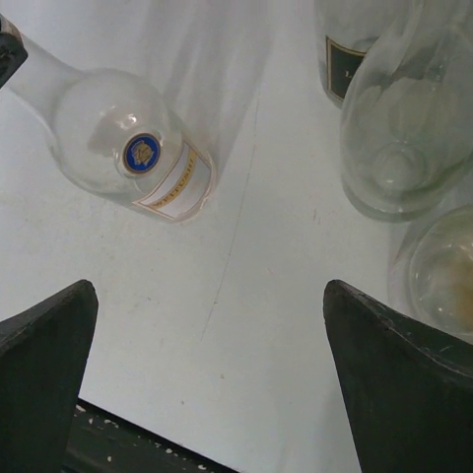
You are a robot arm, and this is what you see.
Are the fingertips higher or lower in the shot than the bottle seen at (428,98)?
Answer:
lower
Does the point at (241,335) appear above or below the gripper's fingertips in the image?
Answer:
below
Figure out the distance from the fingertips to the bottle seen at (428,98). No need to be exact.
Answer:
13 centimetres
